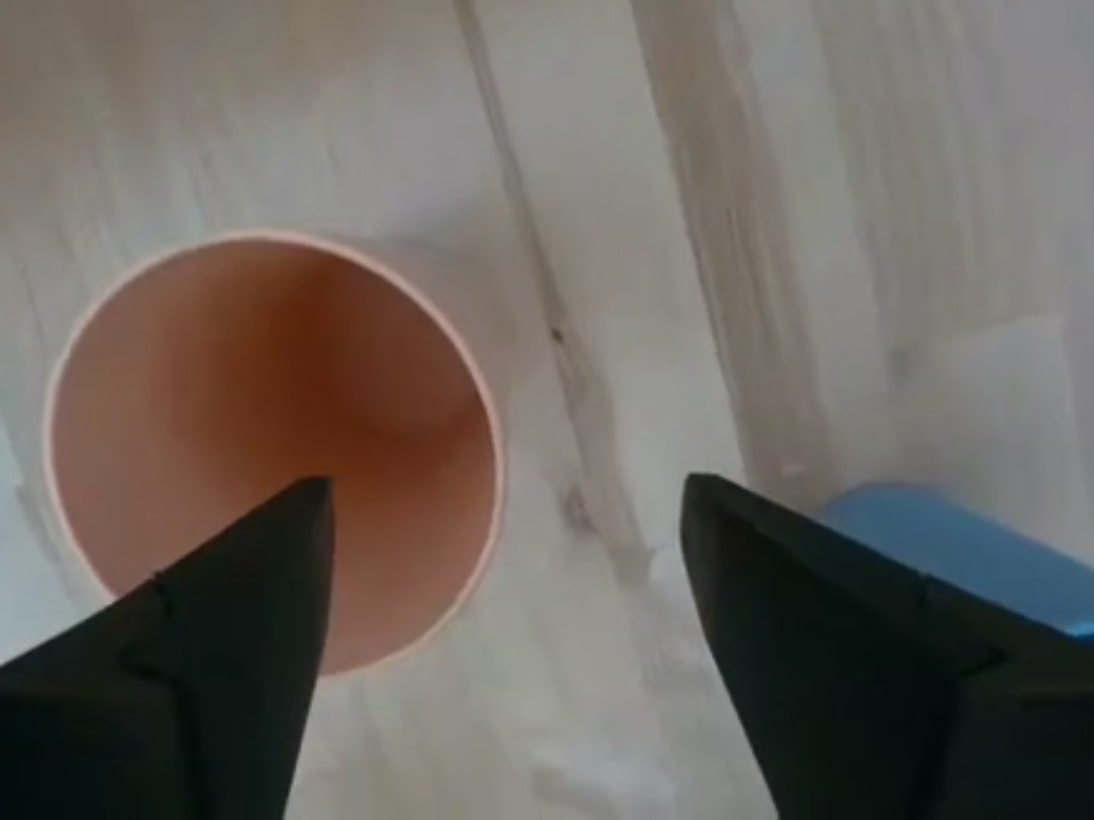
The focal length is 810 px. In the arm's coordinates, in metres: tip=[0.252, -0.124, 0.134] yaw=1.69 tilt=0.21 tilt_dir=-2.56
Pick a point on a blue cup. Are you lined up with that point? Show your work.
Blue cup: at (902, 520)
Going straight down, the gripper lands at: (517, 362)
Error right in the image ≈ 0.104 m
Error up in the image ≈ -0.038 m
Image right, in the arm's axes = (cos(yaw), sin(yaw)) = (cos(1.69), sin(1.69)) = (-0.119, 0.993)
Image up, in the arm's axes = (-sin(yaw), cos(yaw)) = (-0.993, -0.119)
Move = error right × image right + error up × image up = 0.104 × (-0.119, 0.993) + (-0.038) × (-0.993, -0.119) = (0.025, 0.108) m
New position = tip + move = (0.252, -0.124) + (0.025, 0.108) = (0.277, -0.016) m
Length of the move = √(0.025² + 0.108²) = 0.111 m
Lined up (within 0.02 m)? 0.111 ≥ 0.02, so no
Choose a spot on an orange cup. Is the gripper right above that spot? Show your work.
Orange cup: at (272, 359)
Going straight down, the gripper lands at: (517, 362)
Error right in the image ≈ -0.064 m
Error up in the image ≈ 0.007 m
Image right, in the arm's axes = (cos(yaw), sin(yaw)) = (cos(1.69), sin(1.69)) = (-0.119, 0.993)
Image up, in the arm's axes = (-sin(yaw), cos(yaw)) = (-0.993, -0.119)
Move = error right × image right + error up × image up = -0.064 × (-0.119, 0.993) + 0.007 × (-0.993, -0.119) = (0.001, -0.064) m
New position = tip + move = (0.252, -0.124) + (0.001, -0.064) = (0.253, -0.188) m
Length of the move = √(0.001² + (-0.064)²) = 0.064 m
Lined up (within 0.02 m)? 0.064 ≥ 0.02, so no
